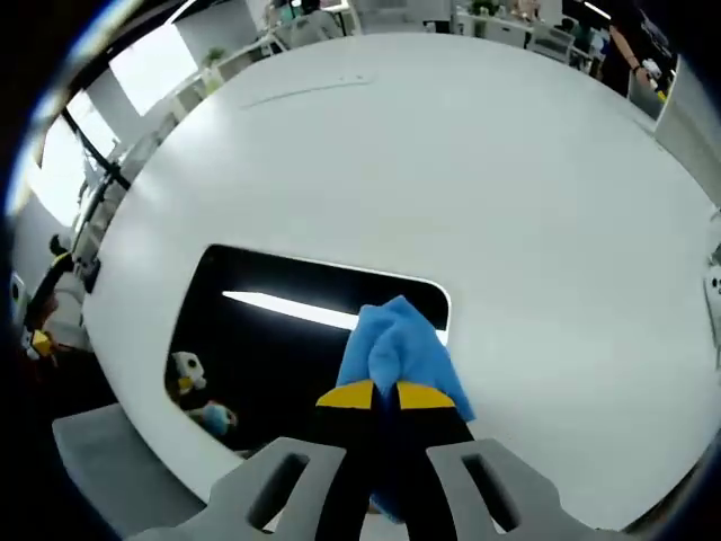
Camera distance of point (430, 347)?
around 4.7 in

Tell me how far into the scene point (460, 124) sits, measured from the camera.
around 8.6 in

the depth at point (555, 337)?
around 4.9 in

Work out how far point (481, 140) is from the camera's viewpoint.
around 8.0 in

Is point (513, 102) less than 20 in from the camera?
yes

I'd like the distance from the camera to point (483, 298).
around 5.7 in

